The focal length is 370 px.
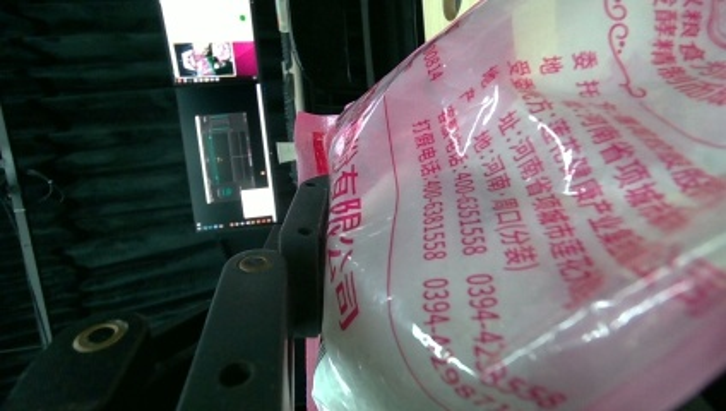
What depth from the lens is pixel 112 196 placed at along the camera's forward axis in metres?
1.956

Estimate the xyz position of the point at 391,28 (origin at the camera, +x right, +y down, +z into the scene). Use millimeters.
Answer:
(105, -616, 1289)

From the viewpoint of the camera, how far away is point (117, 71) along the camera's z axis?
1858mm

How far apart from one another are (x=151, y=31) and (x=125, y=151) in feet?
2.040

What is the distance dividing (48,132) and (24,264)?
722mm

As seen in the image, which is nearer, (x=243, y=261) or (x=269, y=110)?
(x=243, y=261)

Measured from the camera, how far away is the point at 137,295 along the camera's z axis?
2.050 metres

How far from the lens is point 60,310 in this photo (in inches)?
79.29

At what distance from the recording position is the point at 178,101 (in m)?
1.715

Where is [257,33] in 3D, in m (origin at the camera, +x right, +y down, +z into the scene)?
(-0.479, -0.795, 1.711)

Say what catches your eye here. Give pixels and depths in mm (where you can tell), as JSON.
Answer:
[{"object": "bag", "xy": [529, 213]}, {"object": "monitor", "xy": [226, 154], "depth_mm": 1763}]

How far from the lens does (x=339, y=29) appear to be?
1.210 metres

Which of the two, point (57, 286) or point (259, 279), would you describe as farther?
point (57, 286)

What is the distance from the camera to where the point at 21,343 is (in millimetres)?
2034

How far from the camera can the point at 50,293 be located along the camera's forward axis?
1.995 meters

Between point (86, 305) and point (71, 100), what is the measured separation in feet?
3.607

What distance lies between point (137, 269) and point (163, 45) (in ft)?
3.897

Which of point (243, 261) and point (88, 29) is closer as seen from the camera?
point (243, 261)
